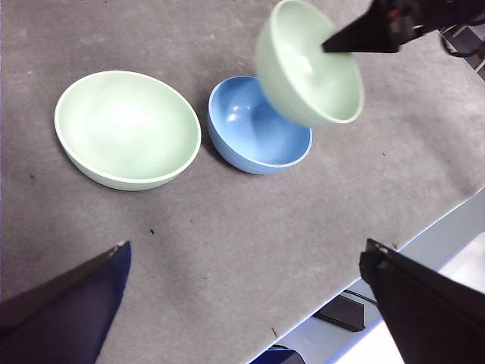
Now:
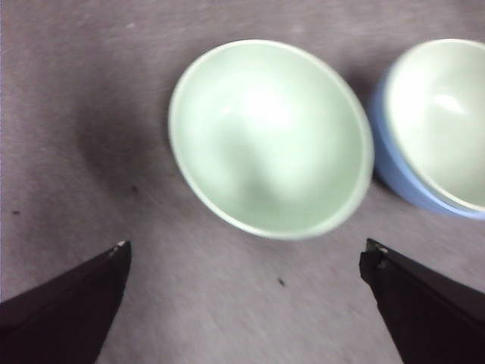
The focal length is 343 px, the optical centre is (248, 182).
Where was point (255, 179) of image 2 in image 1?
[127, 165]
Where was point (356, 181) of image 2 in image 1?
[191, 152]
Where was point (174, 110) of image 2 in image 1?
[57, 111]
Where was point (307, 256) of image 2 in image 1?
[171, 214]
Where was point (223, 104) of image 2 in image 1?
[98, 116]
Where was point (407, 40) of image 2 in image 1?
hidden
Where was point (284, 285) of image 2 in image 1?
[154, 233]
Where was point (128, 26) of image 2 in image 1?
[25, 73]
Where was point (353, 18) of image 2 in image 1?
[198, 65]
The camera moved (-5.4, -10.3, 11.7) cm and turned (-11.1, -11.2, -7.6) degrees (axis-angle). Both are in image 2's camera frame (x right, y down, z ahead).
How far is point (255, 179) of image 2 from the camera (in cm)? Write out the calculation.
Same point in image 1: (127, 165)
Lens distortion: small
Without the rotation = (127, 165) rotated by (11.1, 11.2, 7.6) degrees = (203, 88)
Shift in y = 88 - 179 = -91 px
Pixels from centre = 88 - 182 = -94 px
Depth = (focal length * move down - pixels from centre * move ahead) / shift = (343 * (-10.3) - (-94) * 11.7) / (-91) = (-3532.9 - (-1099.8)) / (-91) = -2433.1 / (-91) = 26.7 cm
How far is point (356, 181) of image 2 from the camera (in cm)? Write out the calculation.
Same point in image 1: (191, 152)
Lens distortion: small
Without the rotation = (191, 152) rotated by (11.1, 11.2, 7.6) degrees = (267, 81)
Shift in y = 81 - 181 = -100 px
Pixels from centre = 81 - 182 = -101 px
Depth = (focal length * move down - pixels from centre * move ahead) / shift = (343 * (-10.3) - (-101) * 11.7) / (-100) = (-3532.9 - (-1181.7)) / (-100) = -2351.2 / (-100) = 23.5 cm
